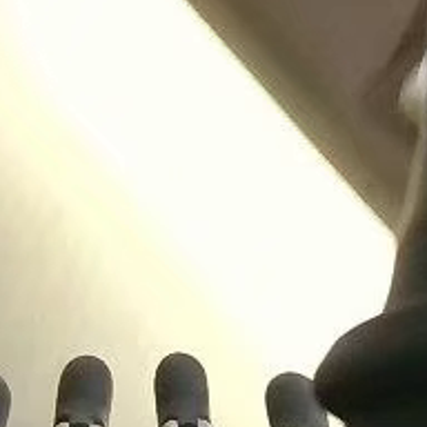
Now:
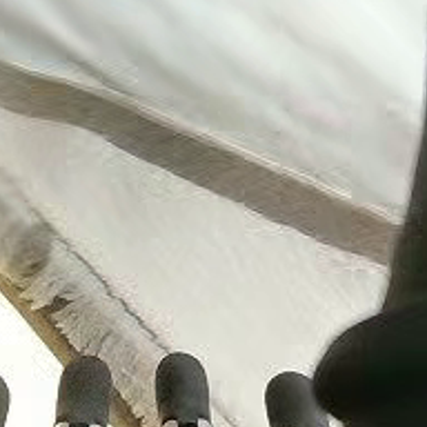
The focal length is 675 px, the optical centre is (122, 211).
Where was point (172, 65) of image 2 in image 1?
out of view
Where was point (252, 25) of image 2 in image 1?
out of view
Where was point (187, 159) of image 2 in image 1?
out of view
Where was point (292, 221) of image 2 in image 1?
out of view
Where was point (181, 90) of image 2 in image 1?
out of view
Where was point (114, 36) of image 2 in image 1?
out of view
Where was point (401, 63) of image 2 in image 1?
out of view
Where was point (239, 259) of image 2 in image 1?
out of view
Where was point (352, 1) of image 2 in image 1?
out of view
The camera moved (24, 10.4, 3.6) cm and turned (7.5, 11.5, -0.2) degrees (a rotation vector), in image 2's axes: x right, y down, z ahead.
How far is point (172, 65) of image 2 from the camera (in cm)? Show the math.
Match in image 1: out of view, so can't triangulate
Depth by eye ~ 27.8 cm
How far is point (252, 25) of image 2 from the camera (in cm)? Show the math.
Match in image 1: out of view, so can't triangulate
Depth by eye ~ 25.5 cm
